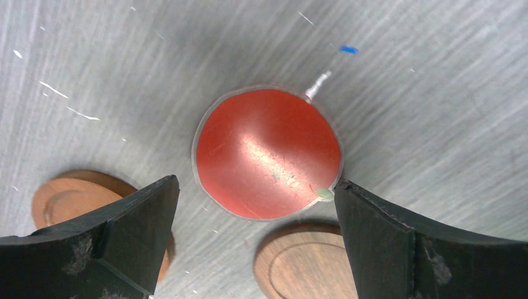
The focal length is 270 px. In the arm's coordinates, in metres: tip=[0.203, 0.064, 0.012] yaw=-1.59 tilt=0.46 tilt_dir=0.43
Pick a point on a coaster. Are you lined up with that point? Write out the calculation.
Coaster: at (301, 267)
Spot straight below the gripper: (257, 180)
Offset right in the picture ≈ 0.029 m
Offset up in the picture ≈ -0.063 m
Picture right, in the arm's axes = (cos(yaw), sin(yaw)) = (cos(-1.59), sin(-1.59)) = (-0.019, -1.000)
Picture up, in the arm's axes = (-sin(yaw), cos(yaw)) = (1.000, -0.019)
Move = offset right · picture right + offset up · picture up = 0.029 · (-0.019, -1.000) + (-0.063) · (1.000, -0.019) = (-0.064, -0.028) m
New position = tip + move = (0.203, 0.064) + (-0.064, -0.028) = (0.139, 0.036) m
Length of the move = √((-0.064)² + (-0.028)²) = 0.070 m
Lined up (within 0.02 m)? 0.070 ≥ 0.02, so no
